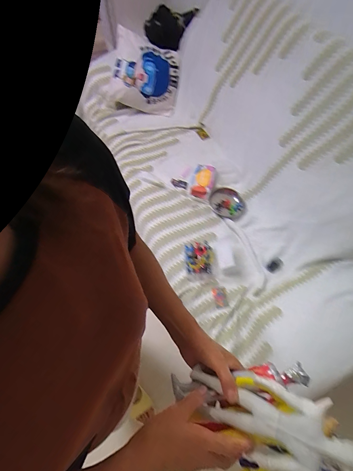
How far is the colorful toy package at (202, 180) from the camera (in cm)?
132.3
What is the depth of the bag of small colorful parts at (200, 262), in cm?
111.8
